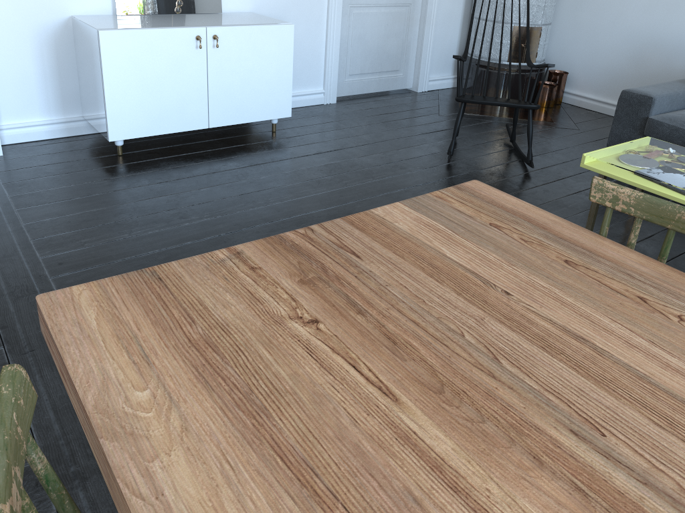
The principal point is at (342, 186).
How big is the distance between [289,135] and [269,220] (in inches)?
51.4

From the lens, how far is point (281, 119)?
14.2ft

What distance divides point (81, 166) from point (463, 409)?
300cm

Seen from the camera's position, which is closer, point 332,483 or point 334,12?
point 332,483

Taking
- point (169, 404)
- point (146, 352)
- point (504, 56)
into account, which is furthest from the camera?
point (504, 56)

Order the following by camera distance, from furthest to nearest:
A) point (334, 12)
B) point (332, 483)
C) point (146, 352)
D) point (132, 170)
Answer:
point (334, 12) > point (132, 170) > point (146, 352) > point (332, 483)

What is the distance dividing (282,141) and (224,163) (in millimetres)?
556

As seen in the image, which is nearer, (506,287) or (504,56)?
(506,287)

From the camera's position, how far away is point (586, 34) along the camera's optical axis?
5.11 m

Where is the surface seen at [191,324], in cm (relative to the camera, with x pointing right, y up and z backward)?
(-22, -21, -87)

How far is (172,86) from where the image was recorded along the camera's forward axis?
11.2 ft

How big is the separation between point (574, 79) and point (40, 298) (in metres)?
5.19

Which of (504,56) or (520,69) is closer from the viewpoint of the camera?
(520,69)

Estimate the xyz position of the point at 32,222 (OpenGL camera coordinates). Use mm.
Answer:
(-1386, -160, -2633)

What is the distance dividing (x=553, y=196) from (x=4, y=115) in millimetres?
3199

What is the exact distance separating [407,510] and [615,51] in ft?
16.6

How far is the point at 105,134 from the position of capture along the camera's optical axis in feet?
11.0

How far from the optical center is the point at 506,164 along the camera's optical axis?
374 centimetres

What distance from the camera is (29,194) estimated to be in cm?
289

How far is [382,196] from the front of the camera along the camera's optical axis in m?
3.15

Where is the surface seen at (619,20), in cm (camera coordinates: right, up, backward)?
(228, 137, -486)

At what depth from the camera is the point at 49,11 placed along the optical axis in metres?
3.40

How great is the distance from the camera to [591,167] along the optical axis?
2731 millimetres
